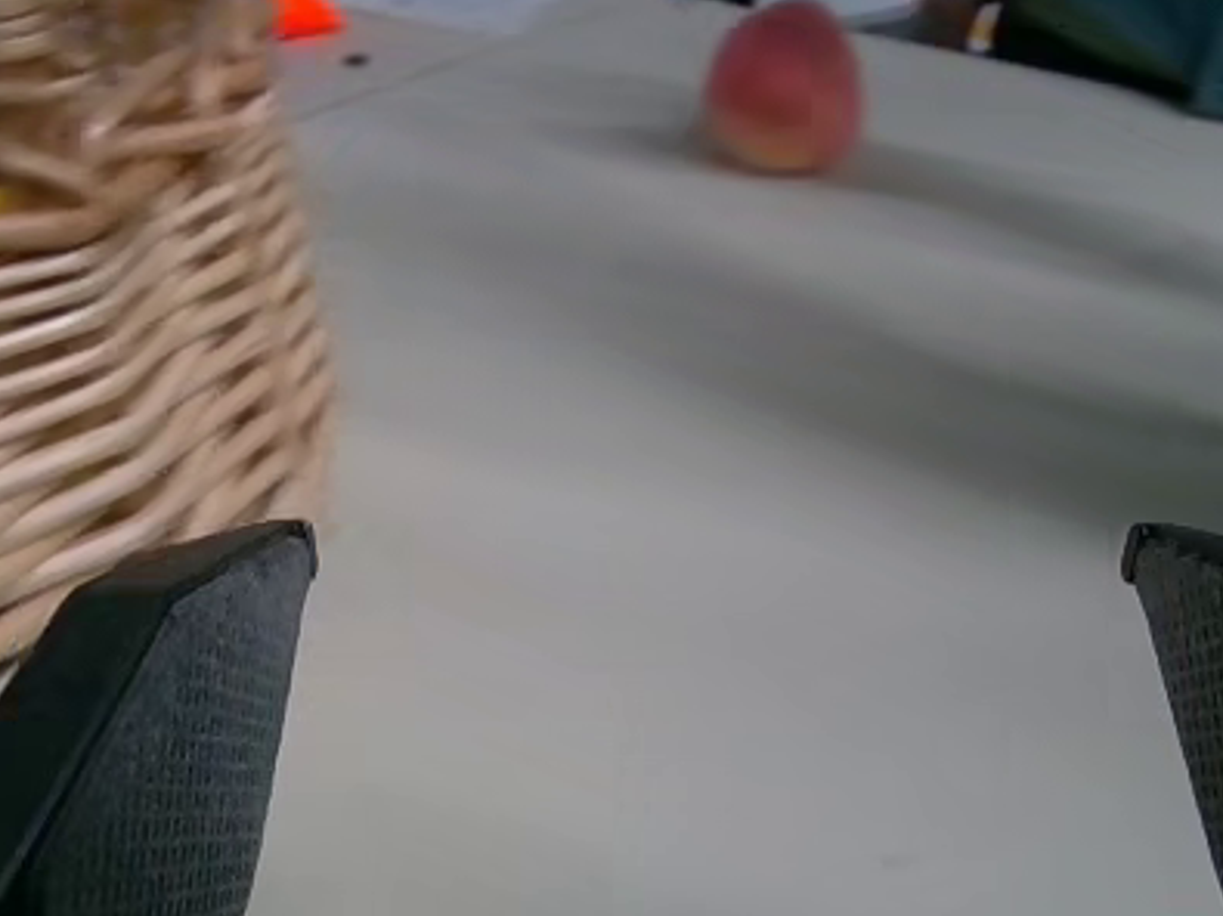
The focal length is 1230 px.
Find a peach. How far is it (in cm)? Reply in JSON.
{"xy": [784, 88], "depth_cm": 48.7}
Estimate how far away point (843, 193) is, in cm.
49.0
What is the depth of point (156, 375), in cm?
19.1
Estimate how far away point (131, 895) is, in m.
0.068
